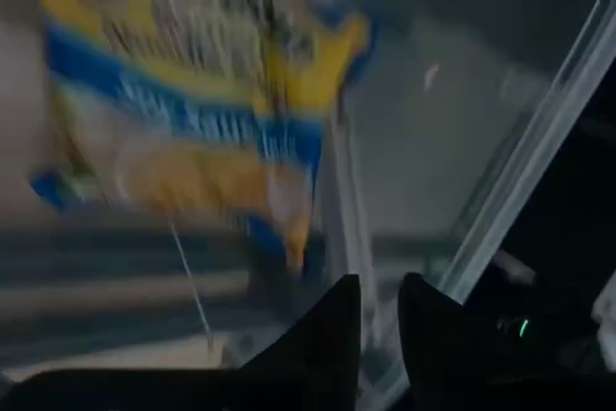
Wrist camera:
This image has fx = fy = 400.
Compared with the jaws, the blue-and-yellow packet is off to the left.
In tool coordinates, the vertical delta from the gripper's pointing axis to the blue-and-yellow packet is 55 mm up.
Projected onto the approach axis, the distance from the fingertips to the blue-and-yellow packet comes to 103 mm.
